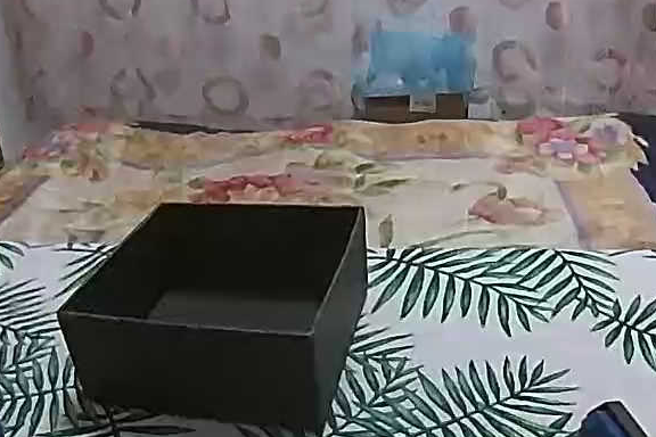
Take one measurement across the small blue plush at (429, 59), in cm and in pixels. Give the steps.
Real size ≈ 32.5 cm
Endpoints: (369, 59), (473, 59)
Size in the image = 473 − 369 = 104 px
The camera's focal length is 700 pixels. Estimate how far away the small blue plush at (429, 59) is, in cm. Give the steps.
Distance = focal length × real size / size in the image = 700 × 32.5 / 104 = 218.8 cm
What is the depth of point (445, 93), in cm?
201.0
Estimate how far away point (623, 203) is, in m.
1.141
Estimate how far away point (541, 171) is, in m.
1.303
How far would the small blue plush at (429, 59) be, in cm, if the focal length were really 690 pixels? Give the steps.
Distance = focal length × real size / size in the image = 690 × 32.5 / 104 = 215.6 cm
